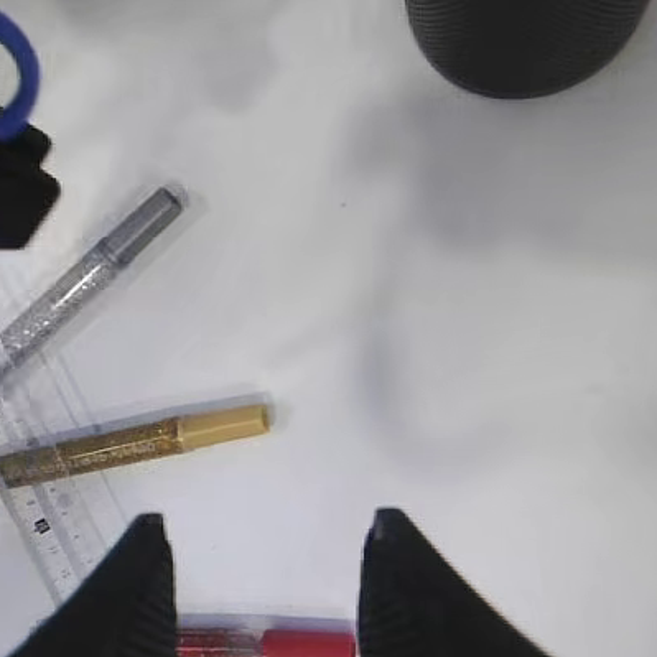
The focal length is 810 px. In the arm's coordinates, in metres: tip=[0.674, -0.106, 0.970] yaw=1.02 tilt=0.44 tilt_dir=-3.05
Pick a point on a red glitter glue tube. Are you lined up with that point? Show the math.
Red glitter glue tube: at (206, 649)
Spot straight below the gripper: (385, 397)
Gap right in the picture: about -0.064 m
Gap up in the picture: about -0.094 m
Picture right, in the arm's axes = (cos(yaw), sin(yaw)) = (cos(1.02), sin(1.02)) = (0.523, 0.852)
Picture up, in the arm's axes = (-sin(yaw), cos(yaw)) = (-0.852, 0.523)
Move = gap right * picture right + gap up * picture up = -0.064 * (0.523, 0.852) + (-0.094) * (-0.852, 0.523) = (0.047, -0.104) m
Goal = tip + move = (0.674, -0.106) + (0.047, -0.104) = (0.721, -0.210) m
Distance to move = sqrt(0.047^2 + (-0.104)^2) = 0.114 m
Lined up (within 0.02 m)? 0.114 >= 0.02, so no
